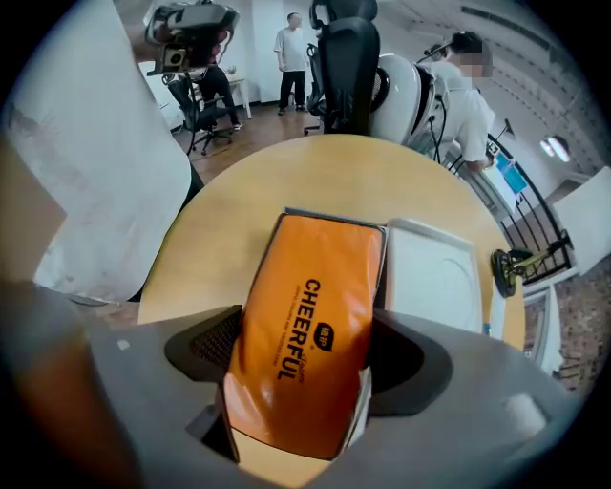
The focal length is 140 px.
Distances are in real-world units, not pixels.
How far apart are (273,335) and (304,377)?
1.33 inches

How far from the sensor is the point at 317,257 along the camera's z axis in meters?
0.100

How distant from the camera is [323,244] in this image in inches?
4.05

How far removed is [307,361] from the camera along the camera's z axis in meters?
0.076

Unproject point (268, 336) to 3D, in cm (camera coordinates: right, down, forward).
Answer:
(-2.5, 6.1, 8.4)

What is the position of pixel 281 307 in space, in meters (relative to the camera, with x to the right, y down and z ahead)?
(-0.017, 0.042, 0.091)

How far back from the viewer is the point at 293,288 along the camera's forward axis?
0.311ft

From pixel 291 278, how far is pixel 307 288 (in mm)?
13

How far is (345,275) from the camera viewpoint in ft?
0.314

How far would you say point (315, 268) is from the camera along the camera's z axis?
9.8 cm

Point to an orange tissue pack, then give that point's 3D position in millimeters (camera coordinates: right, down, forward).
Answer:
(310,315), at (3, 46, 88)

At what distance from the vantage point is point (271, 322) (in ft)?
0.287

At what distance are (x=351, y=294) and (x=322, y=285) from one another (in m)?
0.021

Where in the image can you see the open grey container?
[284, 216]

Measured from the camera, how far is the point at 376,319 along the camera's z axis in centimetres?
8.3
